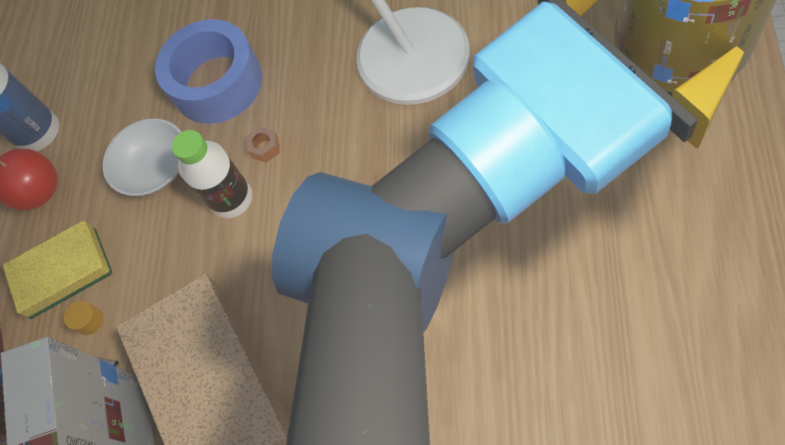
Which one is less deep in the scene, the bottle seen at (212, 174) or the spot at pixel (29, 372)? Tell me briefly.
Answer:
The nearer one is the spot at pixel (29, 372).
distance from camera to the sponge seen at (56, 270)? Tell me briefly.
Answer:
About 74.6 cm.
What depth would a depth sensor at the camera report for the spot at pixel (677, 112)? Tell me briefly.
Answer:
I'd say 38.4 cm.
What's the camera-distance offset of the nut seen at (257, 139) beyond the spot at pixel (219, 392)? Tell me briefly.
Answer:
Estimated 14.6 cm.
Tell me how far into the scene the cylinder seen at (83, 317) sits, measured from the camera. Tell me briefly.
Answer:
Maybe 72.1 cm.
